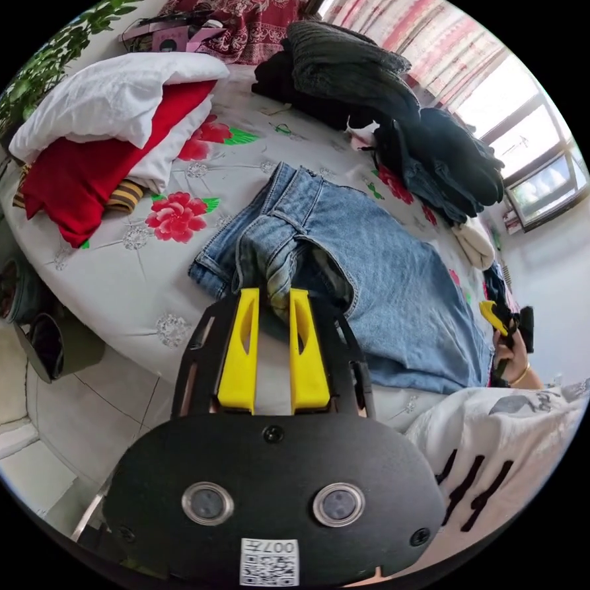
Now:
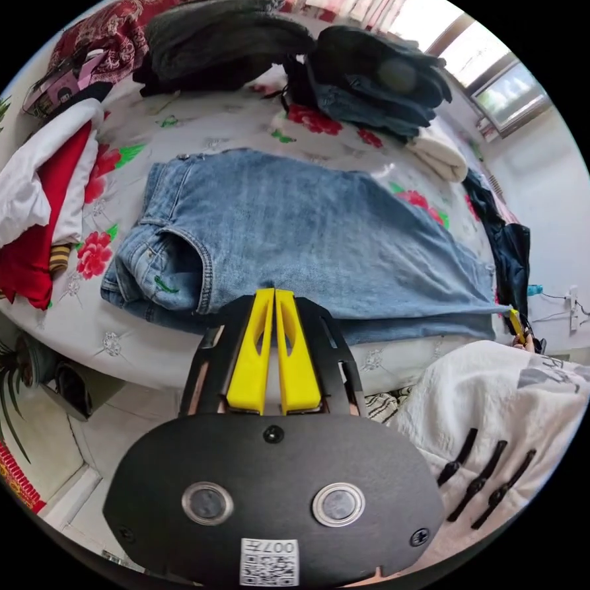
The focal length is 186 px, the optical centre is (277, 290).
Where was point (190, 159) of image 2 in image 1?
[318, 178]
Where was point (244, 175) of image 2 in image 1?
[363, 216]
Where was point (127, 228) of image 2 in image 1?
[232, 208]
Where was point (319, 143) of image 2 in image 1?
[399, 208]
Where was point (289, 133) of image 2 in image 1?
[379, 190]
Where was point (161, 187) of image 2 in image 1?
[294, 190]
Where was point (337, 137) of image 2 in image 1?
[409, 207]
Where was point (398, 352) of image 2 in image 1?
[424, 402]
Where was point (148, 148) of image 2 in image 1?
[262, 143]
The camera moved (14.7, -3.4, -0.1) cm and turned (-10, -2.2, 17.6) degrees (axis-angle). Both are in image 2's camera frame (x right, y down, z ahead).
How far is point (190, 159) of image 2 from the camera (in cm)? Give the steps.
Same point in image 1: (318, 178)
Lens distortion: too large to triangulate
Estimated depth ≈ 22.7 cm
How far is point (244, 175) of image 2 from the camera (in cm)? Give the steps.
Same point in image 1: (363, 216)
Lens distortion: too large to triangulate
Estimated depth ≈ 23.1 cm
